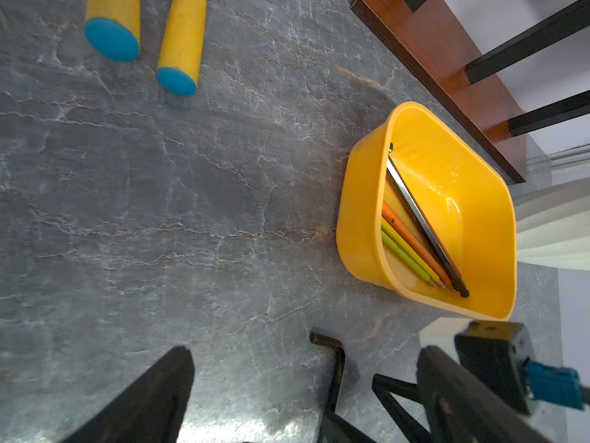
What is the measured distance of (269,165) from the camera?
0.21 metres

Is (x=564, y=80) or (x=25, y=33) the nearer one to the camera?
(x=25, y=33)

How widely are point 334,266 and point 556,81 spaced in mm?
580

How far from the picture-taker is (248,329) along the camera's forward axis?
0.19 m

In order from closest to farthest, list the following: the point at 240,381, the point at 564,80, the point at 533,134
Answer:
the point at 240,381, the point at 564,80, the point at 533,134

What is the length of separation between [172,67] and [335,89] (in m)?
0.16

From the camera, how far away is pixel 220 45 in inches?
7.90

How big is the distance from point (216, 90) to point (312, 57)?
0.370ft

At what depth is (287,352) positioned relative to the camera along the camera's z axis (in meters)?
0.20

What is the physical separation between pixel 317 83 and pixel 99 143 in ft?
0.63

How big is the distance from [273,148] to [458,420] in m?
0.20

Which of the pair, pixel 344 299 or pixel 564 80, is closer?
pixel 344 299

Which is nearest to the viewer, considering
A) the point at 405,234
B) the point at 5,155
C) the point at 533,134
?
the point at 5,155

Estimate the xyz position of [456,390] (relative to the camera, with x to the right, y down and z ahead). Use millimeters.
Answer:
(47, 46, 71)

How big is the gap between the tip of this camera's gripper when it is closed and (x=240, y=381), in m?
0.11

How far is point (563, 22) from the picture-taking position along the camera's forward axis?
0.953ft

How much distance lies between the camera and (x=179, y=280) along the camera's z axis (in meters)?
0.17

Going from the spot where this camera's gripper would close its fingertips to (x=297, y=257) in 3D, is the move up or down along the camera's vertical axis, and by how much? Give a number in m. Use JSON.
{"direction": "up", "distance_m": 0.020}

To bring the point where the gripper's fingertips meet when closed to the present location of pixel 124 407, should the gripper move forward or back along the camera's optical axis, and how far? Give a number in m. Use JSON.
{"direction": "back", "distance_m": 0.027}

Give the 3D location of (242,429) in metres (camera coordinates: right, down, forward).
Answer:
(-0.038, 0.140, 0.181)

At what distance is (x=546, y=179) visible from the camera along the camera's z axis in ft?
1.96

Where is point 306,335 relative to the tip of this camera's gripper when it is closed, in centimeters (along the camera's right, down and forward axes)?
(0.8, 4.2, 11.9)

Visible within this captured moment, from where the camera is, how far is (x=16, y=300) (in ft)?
0.43

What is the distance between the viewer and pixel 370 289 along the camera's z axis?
25.8cm

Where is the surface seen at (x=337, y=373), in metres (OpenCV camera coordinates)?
(0.039, 0.127, 0.222)

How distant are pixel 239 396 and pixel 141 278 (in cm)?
10.5
